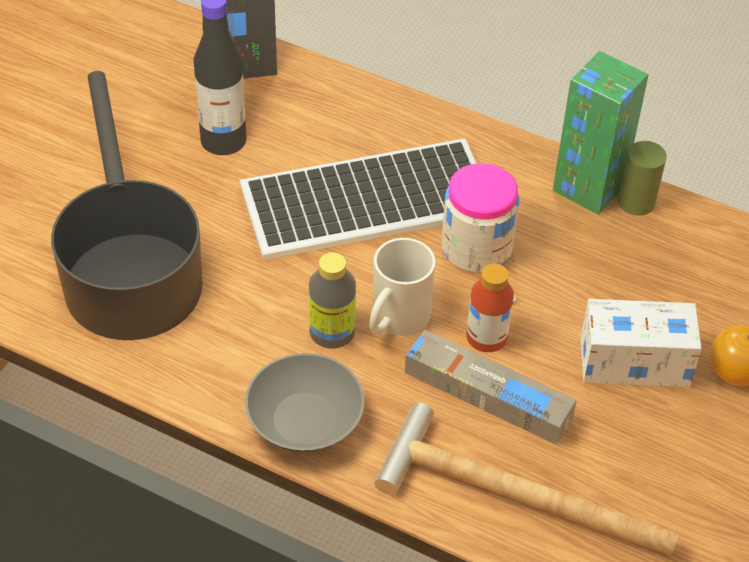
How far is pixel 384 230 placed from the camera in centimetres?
189.3

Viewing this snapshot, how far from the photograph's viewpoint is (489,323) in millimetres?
1750

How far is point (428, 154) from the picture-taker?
1973 millimetres

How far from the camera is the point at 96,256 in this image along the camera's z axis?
1.866m

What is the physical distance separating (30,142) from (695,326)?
88.2cm

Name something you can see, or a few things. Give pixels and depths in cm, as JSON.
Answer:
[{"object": "cylinder", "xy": [641, 178], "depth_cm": 188.6}, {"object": "keyboard", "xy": [352, 198], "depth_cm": 192.1}]

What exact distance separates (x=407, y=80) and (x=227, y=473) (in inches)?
40.25

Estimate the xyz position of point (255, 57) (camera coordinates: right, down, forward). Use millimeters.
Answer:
(-159, -299, 2057)

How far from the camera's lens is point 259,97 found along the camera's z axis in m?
2.059

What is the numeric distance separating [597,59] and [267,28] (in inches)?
17.86

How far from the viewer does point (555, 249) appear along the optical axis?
189.6cm

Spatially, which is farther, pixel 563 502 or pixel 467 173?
pixel 467 173

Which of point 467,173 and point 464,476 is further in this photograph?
point 467,173

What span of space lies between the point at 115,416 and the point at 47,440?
1.187 m

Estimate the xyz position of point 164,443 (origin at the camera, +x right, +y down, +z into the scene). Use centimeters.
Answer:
(-35.5, 27.6, 260.6)

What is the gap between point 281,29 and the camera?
329.9 cm

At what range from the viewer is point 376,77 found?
6.856ft

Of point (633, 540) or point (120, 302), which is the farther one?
point (120, 302)
